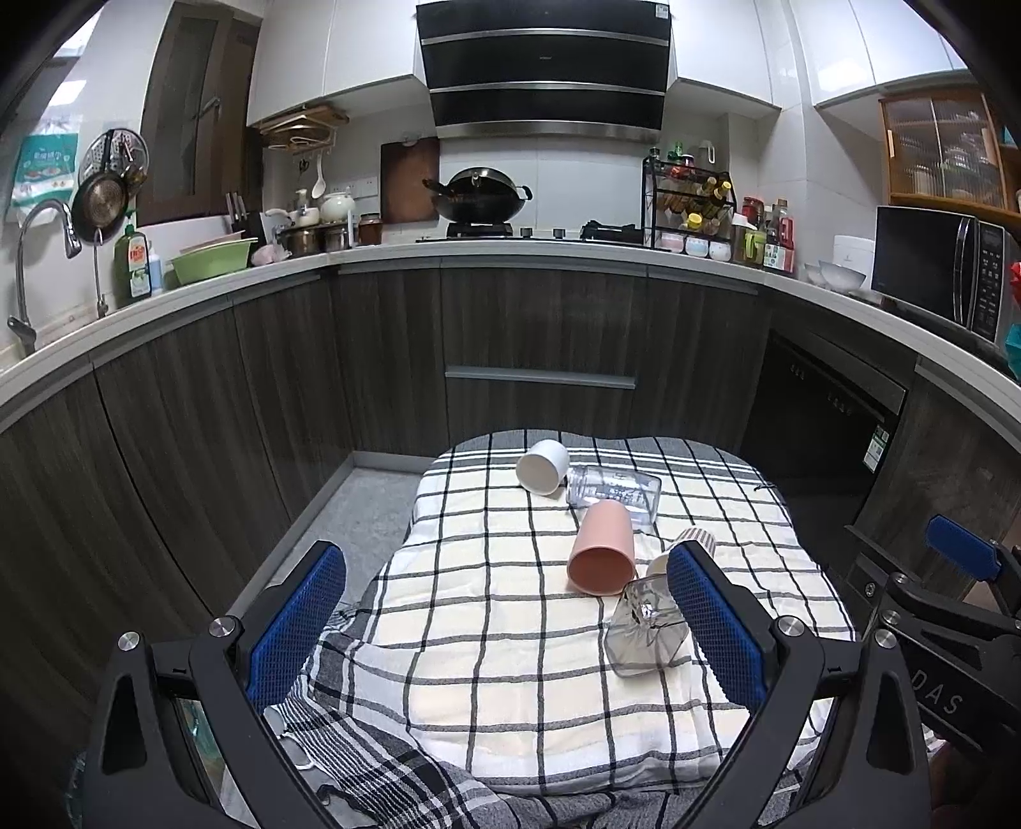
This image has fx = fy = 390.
The white cup at (x=544, y=464) has a width of 0.086 m.
As for the spice rack at (x=671, y=188) and the pink cup at (x=600, y=565), the farther away is the spice rack.
As for the wok at (x=480, y=194) and the cloth at (x=466, y=695), the farther away is the wok.
The camera sees the white cup at (x=544, y=464) at a depth of 0.560 m.
